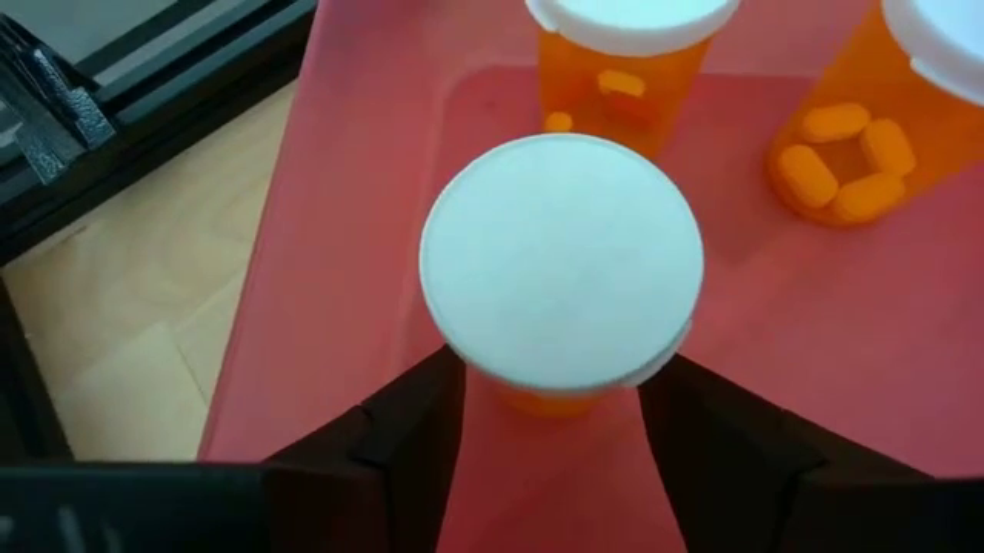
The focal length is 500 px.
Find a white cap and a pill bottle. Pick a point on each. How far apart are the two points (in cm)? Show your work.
White cap: at (561, 252), depth ≈ 7.3 cm
Pill bottle: at (883, 132), depth ≈ 11.1 cm
Offset in the image plane ≈ 8.3 cm
Depth offset = 11.1 - 7.3 = 3.8 cm
Distance = √(offset in the image plane² + depth offset²) = √(8.3² + 3.8²) = 9.1 cm
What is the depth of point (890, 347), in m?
0.132
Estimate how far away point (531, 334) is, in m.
0.069
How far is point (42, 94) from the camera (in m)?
0.156
